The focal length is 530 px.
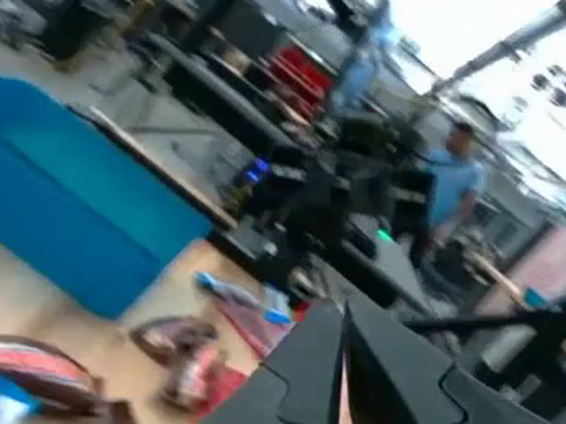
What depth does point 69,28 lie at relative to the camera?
4.217m

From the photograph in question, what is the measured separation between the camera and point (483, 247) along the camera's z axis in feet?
13.260

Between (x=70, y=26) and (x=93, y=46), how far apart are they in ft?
0.830

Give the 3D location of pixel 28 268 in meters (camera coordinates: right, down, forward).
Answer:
(-0.200, 0.045, 0.418)

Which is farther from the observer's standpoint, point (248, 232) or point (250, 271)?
point (248, 232)

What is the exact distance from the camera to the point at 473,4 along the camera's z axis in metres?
3.582

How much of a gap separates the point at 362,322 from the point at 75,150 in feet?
1.810

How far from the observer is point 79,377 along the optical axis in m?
0.322

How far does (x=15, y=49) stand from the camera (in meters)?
3.924

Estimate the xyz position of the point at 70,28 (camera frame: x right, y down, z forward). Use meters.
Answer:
(-1.669, -1.442, 4.227)

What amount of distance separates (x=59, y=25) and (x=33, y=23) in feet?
0.624

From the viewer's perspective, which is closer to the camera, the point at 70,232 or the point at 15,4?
the point at 70,232

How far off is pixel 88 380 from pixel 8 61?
390.2cm

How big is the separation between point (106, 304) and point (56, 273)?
0.153 feet

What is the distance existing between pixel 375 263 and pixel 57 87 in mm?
3412

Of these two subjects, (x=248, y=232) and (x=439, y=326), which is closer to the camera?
(x=439, y=326)

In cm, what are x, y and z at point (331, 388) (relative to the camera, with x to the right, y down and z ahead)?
(0.6, 2.3, 6.7)

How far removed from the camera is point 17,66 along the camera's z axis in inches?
144.52

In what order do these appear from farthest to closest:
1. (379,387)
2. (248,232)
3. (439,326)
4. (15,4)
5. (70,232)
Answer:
(15,4) > (248,232) > (439,326) > (70,232) > (379,387)

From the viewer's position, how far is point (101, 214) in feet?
1.916

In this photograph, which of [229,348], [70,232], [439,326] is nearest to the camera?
[70,232]

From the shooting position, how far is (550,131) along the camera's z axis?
3768 millimetres

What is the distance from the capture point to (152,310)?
489mm
